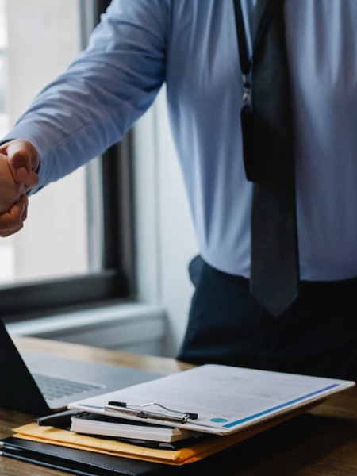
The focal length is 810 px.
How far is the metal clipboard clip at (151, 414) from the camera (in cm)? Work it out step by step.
Edges: (105, 405), (198, 417)
Physical span ≈ 10.6 cm
Span in the image = sqrt((198 - 105)^2 + (417 - 405)^2) = 94 px
Depth = focal length * physical span / span in the image = 810 * 10.6 / 94 = 91.3 cm
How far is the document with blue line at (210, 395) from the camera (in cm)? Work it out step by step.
Edges: (69, 407), (353, 382)
Physical span ≈ 35.4 cm
Span in the image = sqrt((353 - 69)^2 + (407 - 382)^2) = 285 px
Depth = focal length * physical span / span in the image = 810 * 35.4 / 285 = 100.6 cm
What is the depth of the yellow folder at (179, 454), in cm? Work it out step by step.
Edges: (13, 428), (300, 413)
Physical span ≈ 32.6 cm
Span in the image = sqrt((300 - 13)^2 + (428 - 413)^2) = 287 px
Depth = focal length * physical span / span in the image = 810 * 32.6 / 287 = 92.0 cm
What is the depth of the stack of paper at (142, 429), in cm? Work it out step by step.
Edges: (70, 420), (197, 436)
Physical span ≈ 14.6 cm
Span in the image = sqrt((197 - 70)^2 + (436 - 420)^2) = 128 px
Depth = focal length * physical span / span in the image = 810 * 14.6 / 128 = 92.4 cm
